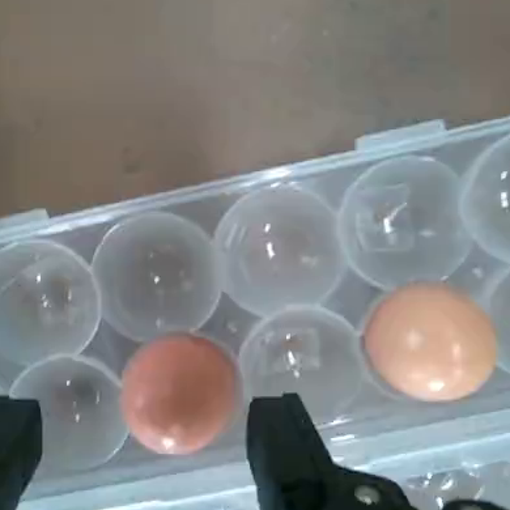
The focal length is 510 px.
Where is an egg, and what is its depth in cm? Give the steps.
Pixel: (430, 341)
Endpoints: (390, 383), (473, 301)
Size in pixels = sqrt((473 - 390)**2 + (383 - 301)**2) = 117 px
Actual size ~ 4.1 cm
Depth = focal length * actual size / size in pixels = 510 * 4.1 / 117 = 17.9 cm
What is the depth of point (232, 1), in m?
0.203
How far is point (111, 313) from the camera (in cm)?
20.0
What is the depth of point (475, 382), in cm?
17.1
